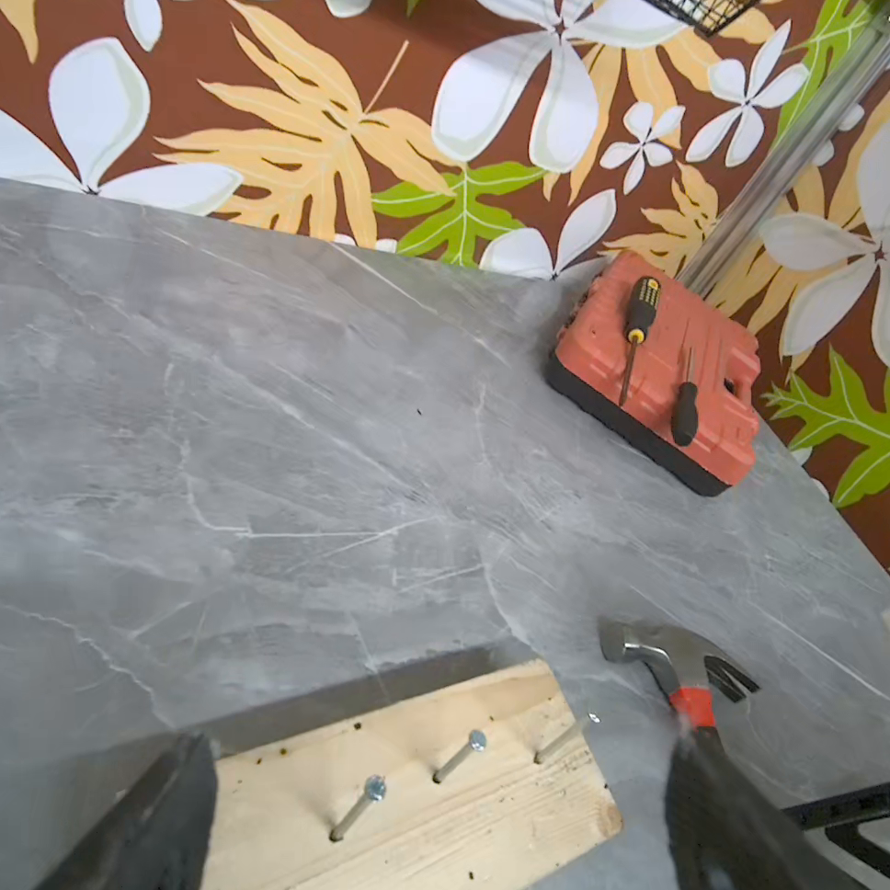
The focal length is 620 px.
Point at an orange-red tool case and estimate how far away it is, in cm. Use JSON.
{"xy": [585, 369], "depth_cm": 54.3}
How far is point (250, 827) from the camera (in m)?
0.222
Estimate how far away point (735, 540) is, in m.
0.538
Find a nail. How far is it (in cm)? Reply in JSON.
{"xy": [474, 740], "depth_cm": 27.0}
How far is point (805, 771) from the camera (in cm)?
40.1
